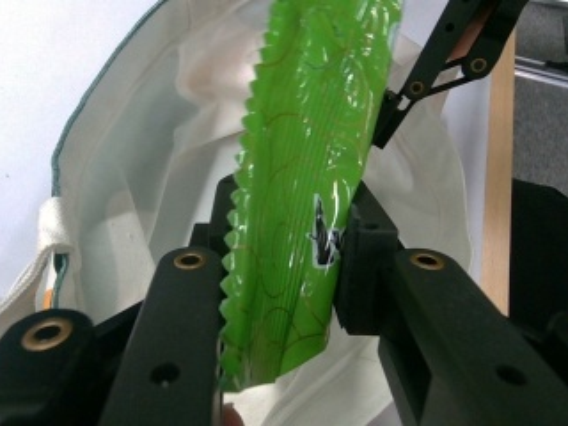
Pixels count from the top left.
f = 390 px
[request] What's the z-distance of pixel (378, 263) from the camera? Measure in mm.
[reply] 84 mm.
[request] how far between the green bag at (311, 134) and pixel (107, 118)
Measure in mm.
[reply] 145 mm.
[request] Camera-to-green bag at (311, 134) range? Measure in mm.
[reply] 84 mm.
[request] Looking at this photo, what's the depth of pixel (290, 400)? Measure in mm.
[reply] 167 mm.
[request] Depth of pixel (107, 118) from the viewer? Measure in mm.
[reply] 189 mm.
[request] Compared with pixel (157, 307), is pixel (375, 332) farther from the camera?
[reply] Yes.
[request] how far is pixel (290, 400) from pixel (206, 155) in real life
Measure in mm.
[reply] 203 mm.
[request] Pixel (206, 155) and pixel (528, 137): which is further from the camera?
[reply] Pixel (528, 137).
